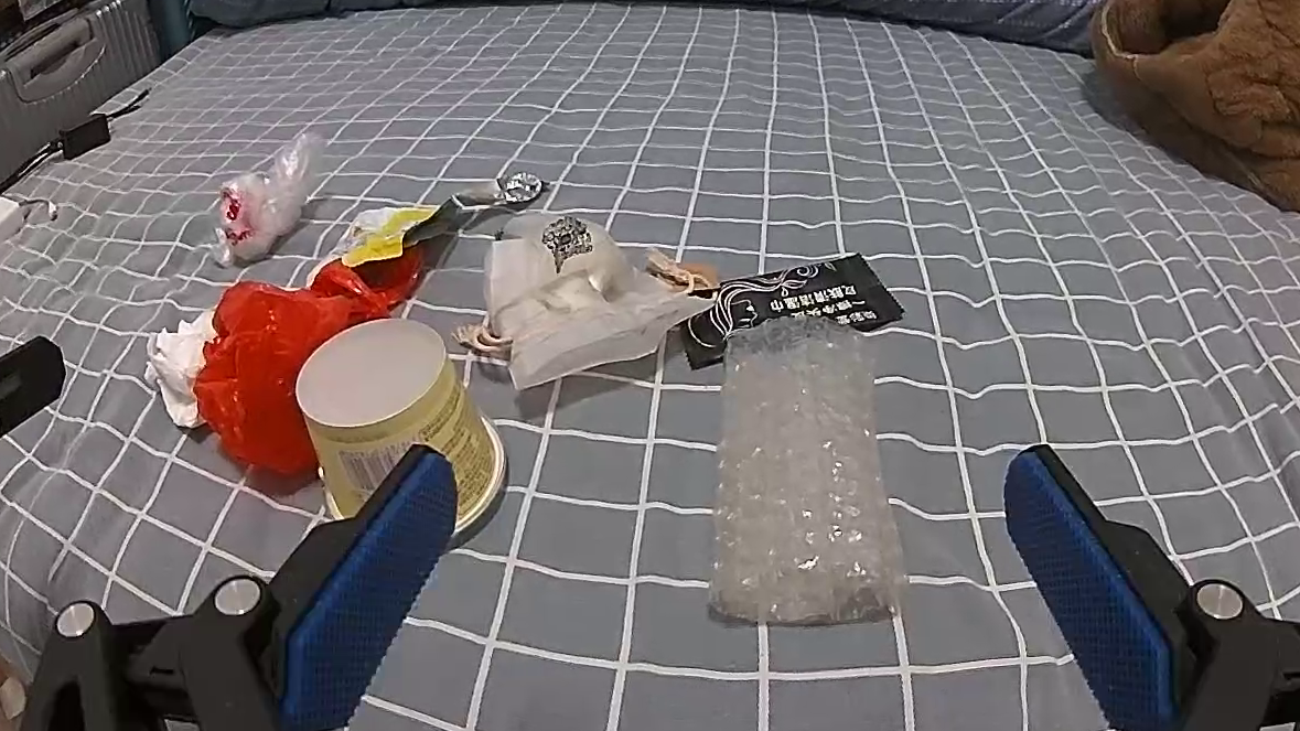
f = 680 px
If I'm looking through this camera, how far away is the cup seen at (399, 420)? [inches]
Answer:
8.5 inches
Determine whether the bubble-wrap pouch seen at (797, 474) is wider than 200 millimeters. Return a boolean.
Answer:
false
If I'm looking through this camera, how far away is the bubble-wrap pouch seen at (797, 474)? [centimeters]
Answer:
28.3 centimeters
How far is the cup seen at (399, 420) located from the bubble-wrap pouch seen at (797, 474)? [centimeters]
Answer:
16.4 centimeters
